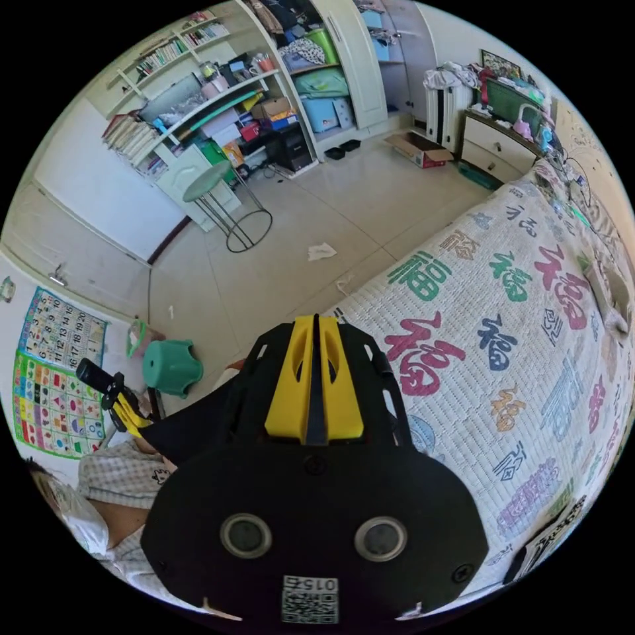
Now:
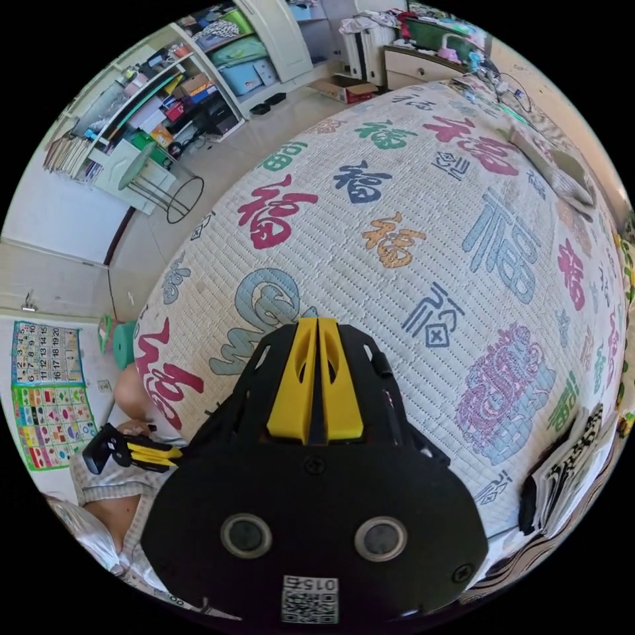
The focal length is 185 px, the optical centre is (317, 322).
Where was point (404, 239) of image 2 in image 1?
[514, 409]
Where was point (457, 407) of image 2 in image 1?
[501, 511]
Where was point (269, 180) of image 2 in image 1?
[419, 311]
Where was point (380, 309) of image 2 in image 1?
[485, 459]
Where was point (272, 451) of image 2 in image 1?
on the gripper
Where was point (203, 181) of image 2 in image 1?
[271, 217]
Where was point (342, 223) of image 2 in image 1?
[481, 389]
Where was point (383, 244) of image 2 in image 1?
[502, 412]
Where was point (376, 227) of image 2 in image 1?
[501, 397]
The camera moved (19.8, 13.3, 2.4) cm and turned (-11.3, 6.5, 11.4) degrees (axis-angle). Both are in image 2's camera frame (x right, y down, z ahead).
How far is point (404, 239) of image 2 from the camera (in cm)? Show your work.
Match in image 1: (514, 409)
Lens distortion: too large to triangulate
Depth ≈ 19.3 cm
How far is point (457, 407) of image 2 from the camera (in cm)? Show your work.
Match in image 1: (501, 511)
Lens distortion: too large to triangulate
Depth ≈ 16.7 cm
